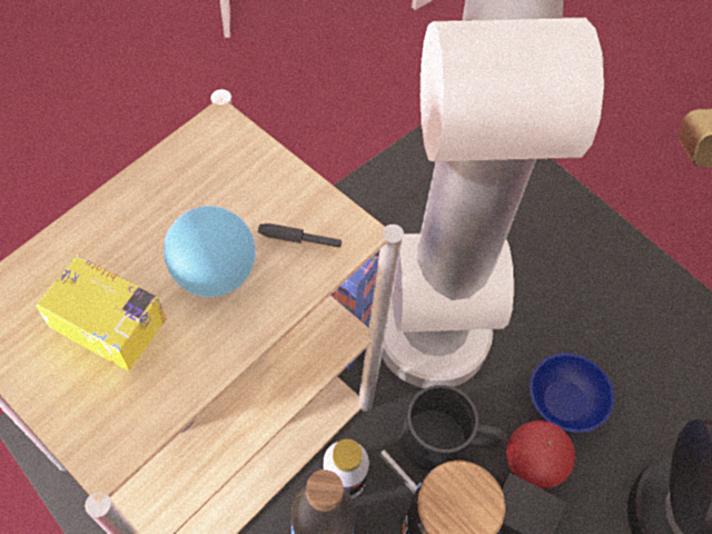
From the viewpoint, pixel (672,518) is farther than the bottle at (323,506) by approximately 7.6 inches.
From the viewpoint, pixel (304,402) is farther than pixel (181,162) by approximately 3.9 inches.
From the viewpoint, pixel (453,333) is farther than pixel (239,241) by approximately 13.5 inches.
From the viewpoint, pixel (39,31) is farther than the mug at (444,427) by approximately 48.9 inches.
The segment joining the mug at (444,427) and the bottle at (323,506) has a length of 11.8 inches.
